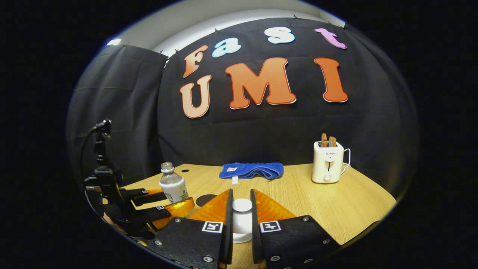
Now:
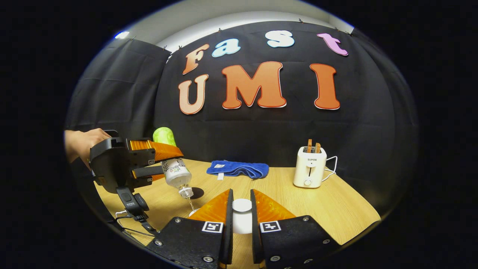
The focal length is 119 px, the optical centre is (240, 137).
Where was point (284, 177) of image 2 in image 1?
[301, 175]
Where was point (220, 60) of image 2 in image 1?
[221, 60]
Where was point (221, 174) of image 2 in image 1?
[235, 177]
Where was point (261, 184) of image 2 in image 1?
[279, 184]
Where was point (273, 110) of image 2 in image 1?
[283, 107]
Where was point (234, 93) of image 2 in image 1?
[241, 92]
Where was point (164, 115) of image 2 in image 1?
[167, 121]
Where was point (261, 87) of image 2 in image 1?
[268, 84]
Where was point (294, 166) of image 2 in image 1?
[310, 162]
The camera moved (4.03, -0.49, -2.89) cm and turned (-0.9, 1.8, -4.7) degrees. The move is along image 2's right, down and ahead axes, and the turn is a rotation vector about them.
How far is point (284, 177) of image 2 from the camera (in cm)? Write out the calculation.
Same point in image 1: (301, 175)
Lens distortion: too large to triangulate
Depth by eye ≈ 51.1 cm
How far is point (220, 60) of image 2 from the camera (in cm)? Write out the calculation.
Same point in image 1: (221, 60)
Lens distortion: too large to triangulate
Depth by eye ≈ 64.6 cm
